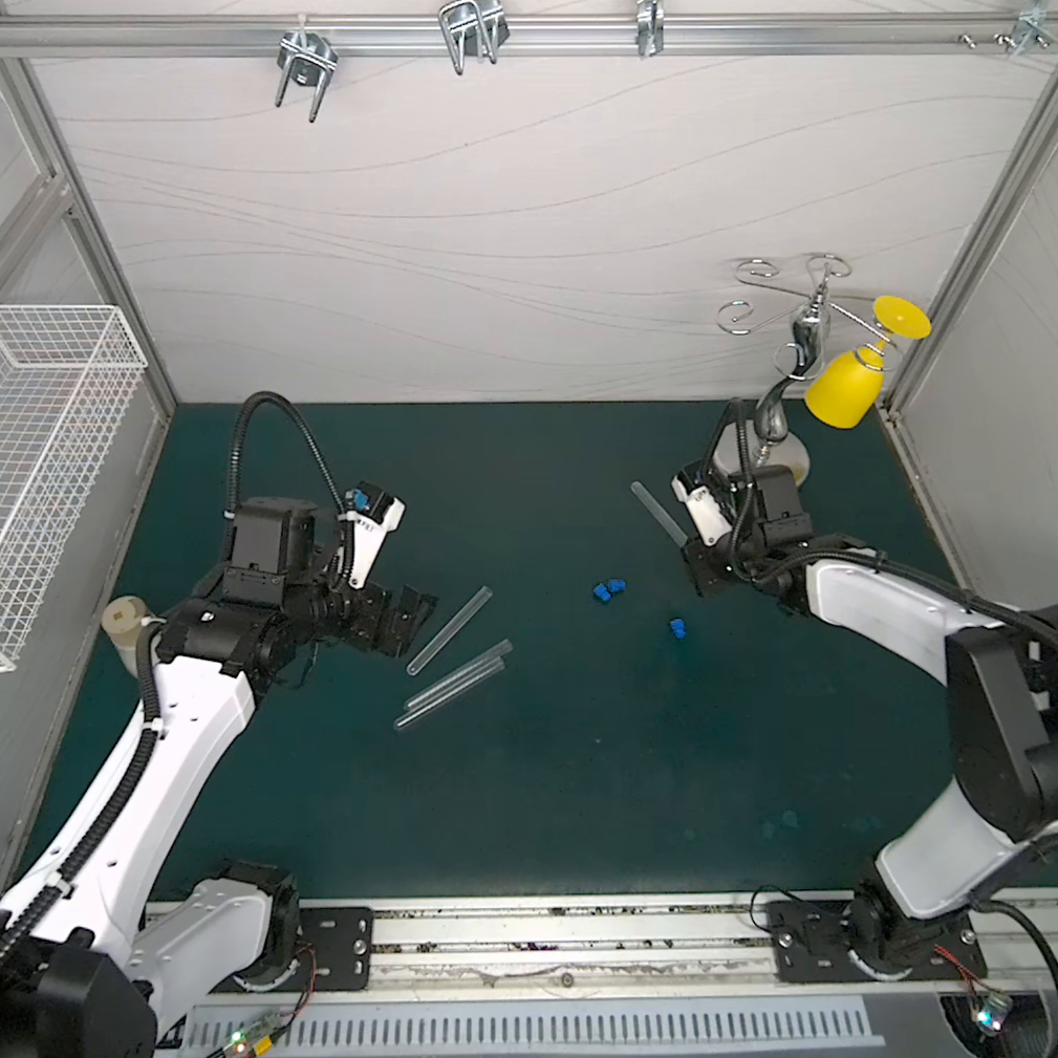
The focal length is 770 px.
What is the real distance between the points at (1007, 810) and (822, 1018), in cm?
37.7
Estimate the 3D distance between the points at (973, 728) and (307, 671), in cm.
51.7
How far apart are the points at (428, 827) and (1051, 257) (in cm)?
100.2
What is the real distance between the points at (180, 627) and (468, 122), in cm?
67.0
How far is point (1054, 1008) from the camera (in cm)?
71.7
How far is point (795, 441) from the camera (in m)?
1.163
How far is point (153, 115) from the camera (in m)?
0.909
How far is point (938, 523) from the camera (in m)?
1.141
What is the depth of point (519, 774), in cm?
86.8
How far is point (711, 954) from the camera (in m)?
0.753
